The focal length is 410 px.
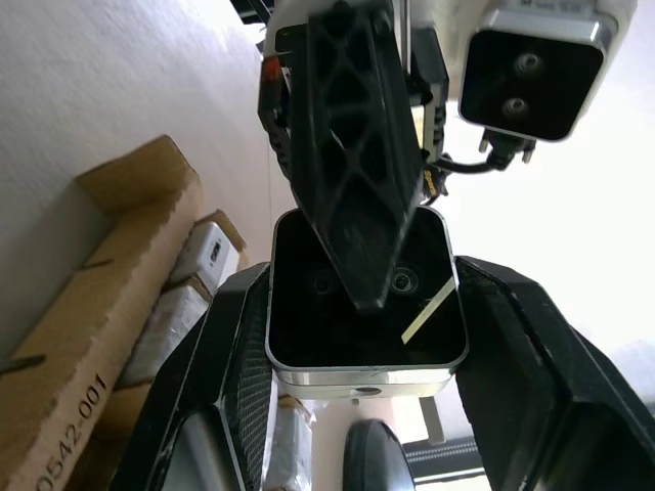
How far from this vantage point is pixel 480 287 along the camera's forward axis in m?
0.079

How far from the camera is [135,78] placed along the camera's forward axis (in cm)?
24.5

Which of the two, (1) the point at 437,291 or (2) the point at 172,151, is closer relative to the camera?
(1) the point at 437,291

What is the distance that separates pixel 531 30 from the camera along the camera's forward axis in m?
0.113

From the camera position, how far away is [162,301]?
154 mm

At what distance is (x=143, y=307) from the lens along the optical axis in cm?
14.6

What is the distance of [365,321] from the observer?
8.5 cm

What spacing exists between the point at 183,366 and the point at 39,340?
100mm

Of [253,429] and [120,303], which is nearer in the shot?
[253,429]

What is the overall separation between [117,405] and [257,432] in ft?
0.229

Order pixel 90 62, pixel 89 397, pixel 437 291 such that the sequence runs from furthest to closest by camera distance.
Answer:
pixel 90 62 > pixel 89 397 > pixel 437 291

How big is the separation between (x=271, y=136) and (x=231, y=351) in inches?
3.62

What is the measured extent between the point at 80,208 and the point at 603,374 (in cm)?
19.2

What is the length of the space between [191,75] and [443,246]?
29.3 cm

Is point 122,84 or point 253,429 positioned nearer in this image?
point 253,429

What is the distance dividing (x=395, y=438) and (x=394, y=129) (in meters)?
0.419

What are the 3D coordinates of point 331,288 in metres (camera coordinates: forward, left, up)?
(0.088, -0.002, -0.010)

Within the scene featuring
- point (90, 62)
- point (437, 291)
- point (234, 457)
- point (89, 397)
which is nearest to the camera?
point (234, 457)

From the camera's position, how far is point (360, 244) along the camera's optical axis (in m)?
0.074

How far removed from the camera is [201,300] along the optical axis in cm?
16.1

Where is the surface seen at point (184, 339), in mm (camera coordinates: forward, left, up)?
(69, 24, -16)

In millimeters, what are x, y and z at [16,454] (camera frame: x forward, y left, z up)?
(95, 72, -50)

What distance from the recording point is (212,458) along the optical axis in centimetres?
6.0
